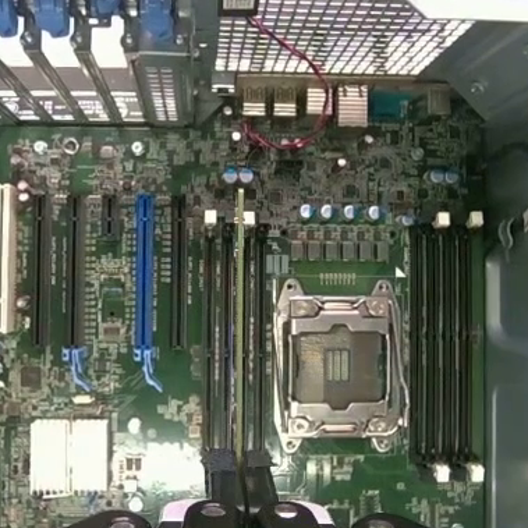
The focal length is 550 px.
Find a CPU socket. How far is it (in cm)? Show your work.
Position in the image: (337, 343)
Endpoints: (340, 297), (340, 436)
Size in pixels = 436 - 297 = 139 px
True size ≈ 8.2 cm
Depth = focal length * true size / size in pixels = 550 * 8.2 / 139 = 32.4 cm
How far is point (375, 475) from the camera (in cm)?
32.7
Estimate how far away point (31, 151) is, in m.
0.328
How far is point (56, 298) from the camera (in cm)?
32.4
